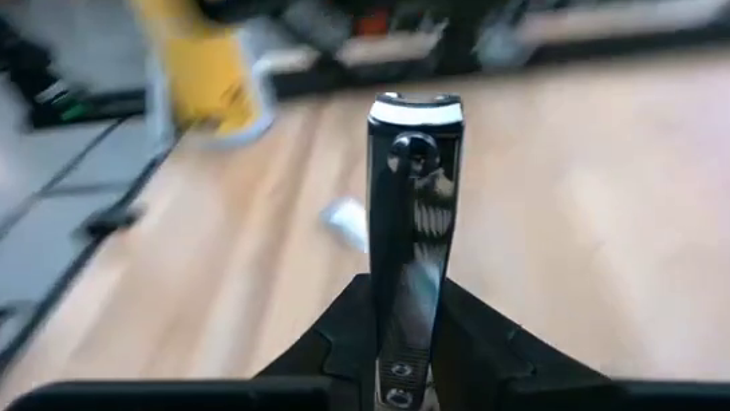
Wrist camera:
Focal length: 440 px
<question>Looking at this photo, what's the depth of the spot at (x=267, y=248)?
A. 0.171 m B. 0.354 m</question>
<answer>B</answer>
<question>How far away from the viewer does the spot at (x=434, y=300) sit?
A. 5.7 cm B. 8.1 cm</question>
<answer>B</answer>
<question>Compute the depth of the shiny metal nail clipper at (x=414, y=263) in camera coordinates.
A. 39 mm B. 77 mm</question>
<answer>B</answer>
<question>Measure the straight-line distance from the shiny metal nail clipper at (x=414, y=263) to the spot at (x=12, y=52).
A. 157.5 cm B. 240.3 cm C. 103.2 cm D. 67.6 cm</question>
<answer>D</answer>
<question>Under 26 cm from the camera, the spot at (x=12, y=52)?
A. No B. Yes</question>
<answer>A</answer>
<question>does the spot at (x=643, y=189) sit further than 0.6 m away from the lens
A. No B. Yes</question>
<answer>A</answer>
